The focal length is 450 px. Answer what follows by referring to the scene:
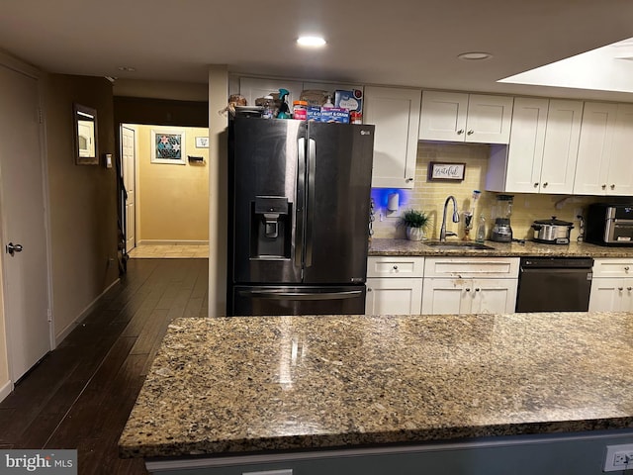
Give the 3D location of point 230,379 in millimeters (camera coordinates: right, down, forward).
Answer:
(-237, 394, 1258)

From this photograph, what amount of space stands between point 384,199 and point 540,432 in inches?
118

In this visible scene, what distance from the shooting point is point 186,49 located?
2645 millimetres

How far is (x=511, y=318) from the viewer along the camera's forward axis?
1.90 meters

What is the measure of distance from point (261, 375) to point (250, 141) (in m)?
1.92

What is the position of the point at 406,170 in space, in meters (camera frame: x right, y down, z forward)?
(0.73, -0.54, 3.66)

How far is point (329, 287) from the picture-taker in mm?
3148

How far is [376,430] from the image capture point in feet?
3.44

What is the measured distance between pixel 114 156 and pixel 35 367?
112 inches

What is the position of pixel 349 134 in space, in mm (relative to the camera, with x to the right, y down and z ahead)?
(219, -682, 2990)

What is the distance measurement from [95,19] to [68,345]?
105 inches

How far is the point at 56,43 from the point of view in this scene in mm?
2529

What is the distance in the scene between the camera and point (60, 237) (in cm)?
372

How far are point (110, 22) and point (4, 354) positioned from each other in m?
2.11

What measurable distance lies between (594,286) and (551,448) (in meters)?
3.09

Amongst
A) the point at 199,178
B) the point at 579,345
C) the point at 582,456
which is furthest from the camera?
the point at 199,178

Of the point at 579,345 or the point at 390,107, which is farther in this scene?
the point at 390,107

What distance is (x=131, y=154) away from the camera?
7336 millimetres

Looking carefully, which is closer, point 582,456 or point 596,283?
point 582,456

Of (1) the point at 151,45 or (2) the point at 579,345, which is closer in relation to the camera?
(2) the point at 579,345

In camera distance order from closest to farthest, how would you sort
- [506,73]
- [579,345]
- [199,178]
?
[579,345] < [506,73] < [199,178]

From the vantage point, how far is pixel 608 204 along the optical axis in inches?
161

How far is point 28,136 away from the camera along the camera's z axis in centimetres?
311
